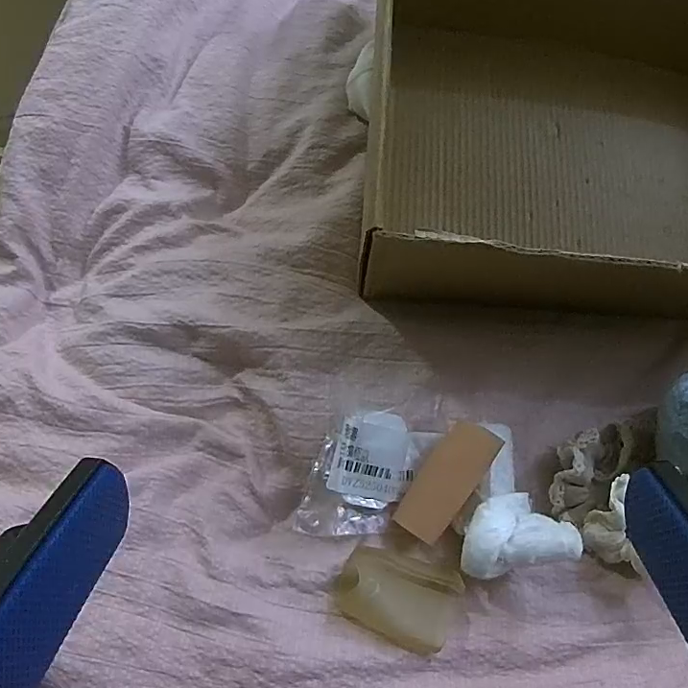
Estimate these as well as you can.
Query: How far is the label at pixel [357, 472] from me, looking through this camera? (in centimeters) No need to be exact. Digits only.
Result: 22
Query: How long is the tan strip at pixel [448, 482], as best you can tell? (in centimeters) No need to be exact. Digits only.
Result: 5
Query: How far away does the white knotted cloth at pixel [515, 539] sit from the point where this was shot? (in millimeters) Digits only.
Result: 201
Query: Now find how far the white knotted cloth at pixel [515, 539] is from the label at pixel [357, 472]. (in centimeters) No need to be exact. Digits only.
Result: 7
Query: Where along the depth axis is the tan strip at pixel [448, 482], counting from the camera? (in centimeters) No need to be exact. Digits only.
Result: 22
